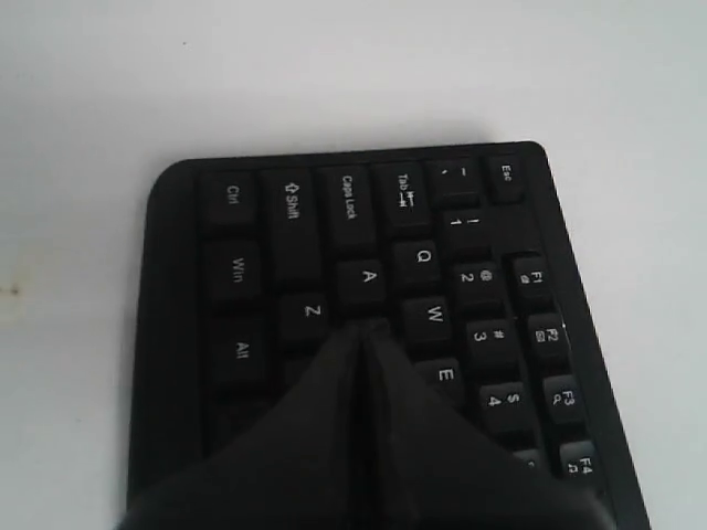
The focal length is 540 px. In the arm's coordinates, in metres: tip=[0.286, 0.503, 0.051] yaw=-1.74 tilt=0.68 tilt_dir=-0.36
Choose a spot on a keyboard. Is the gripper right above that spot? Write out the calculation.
Keyboard: pixel (443, 242)
Going straight down, the gripper lands at: (326, 401)
Offset right in the picture ≈ 0.035 m
Offset up in the picture ≈ 0.051 m
Picture right, in the arm's axes = (cos(yaw), sin(yaw)) = (cos(-1.74), sin(-1.74)) = (-0.168, -0.986)
Picture up, in the arm's axes = (-sin(yaw), cos(yaw)) = (0.986, -0.168)
Move = offset right · picture right + offset up · picture up = 0.035 · (-0.168, -0.986) + 0.051 · (0.986, -0.168) = (0.044, -0.043) m
Goal = tip + move = (0.286, 0.503) + (0.044, -0.043) = (0.330, 0.460) m
Distance to move = √(0.044² + (-0.043)²) = 0.062 m
Lined up (within 0.02 m)? 0.062 ≥ 0.02, so no
